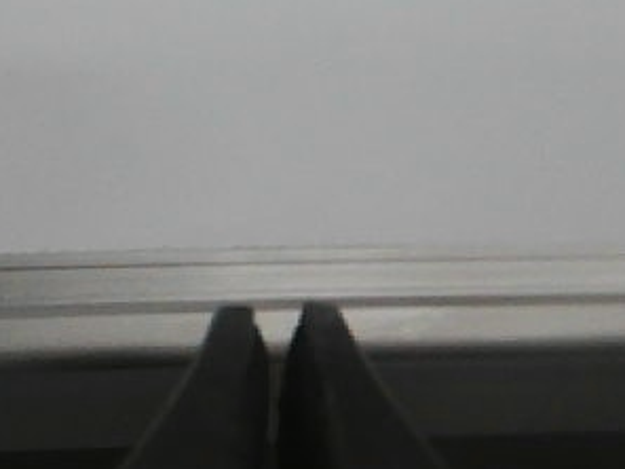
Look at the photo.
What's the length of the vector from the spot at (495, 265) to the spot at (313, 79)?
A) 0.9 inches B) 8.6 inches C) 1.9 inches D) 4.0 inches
C) 1.9 inches
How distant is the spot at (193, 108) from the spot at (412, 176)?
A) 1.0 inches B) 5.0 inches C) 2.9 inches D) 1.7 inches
D) 1.7 inches
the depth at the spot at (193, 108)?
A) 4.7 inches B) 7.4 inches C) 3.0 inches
B) 7.4 inches
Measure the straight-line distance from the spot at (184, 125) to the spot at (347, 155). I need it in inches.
1.2 inches
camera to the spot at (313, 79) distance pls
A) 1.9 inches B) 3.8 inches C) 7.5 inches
C) 7.5 inches
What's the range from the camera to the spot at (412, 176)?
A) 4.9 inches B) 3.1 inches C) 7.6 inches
C) 7.6 inches
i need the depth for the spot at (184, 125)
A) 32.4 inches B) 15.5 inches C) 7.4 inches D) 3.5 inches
C) 7.4 inches
